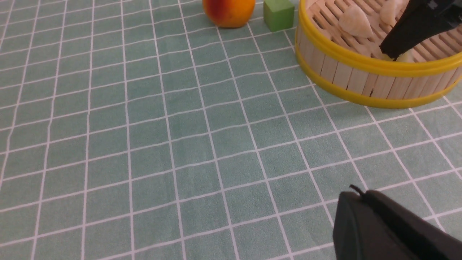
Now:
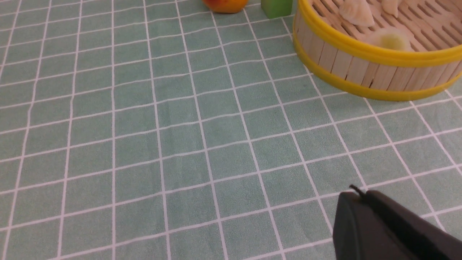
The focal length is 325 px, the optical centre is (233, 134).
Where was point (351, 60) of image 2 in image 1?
[351, 71]
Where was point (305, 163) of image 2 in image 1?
[310, 170]
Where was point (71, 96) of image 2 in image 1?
[87, 112]
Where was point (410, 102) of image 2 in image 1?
[409, 109]
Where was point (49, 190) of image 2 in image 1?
[70, 201]
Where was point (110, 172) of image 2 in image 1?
[127, 183]
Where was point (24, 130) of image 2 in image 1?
[44, 145]
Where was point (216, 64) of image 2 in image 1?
[223, 77]
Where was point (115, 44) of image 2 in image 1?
[127, 60]
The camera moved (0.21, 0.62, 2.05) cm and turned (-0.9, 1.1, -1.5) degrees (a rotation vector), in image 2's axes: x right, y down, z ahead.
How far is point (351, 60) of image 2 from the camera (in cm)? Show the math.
Match in image 1: (351, 71)
Lens distortion: small
Without the rotation = (351, 71) rotated by (0.9, -1.1, 1.5) degrees = (346, 69)
Disparity in y = 69 - 60 = 9 px, too small to triangulate
Estimated depth ~ 34.9 cm
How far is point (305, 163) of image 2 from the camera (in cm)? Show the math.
Match in image 1: (310, 170)
Lens distortion: small
Without the rotation = (310, 170) rotated by (0.9, -1.1, 1.5) degrees = (302, 167)
Disparity in y = 167 - 163 = 4 px, too small to triangulate
Estimated depth ~ 33.1 cm
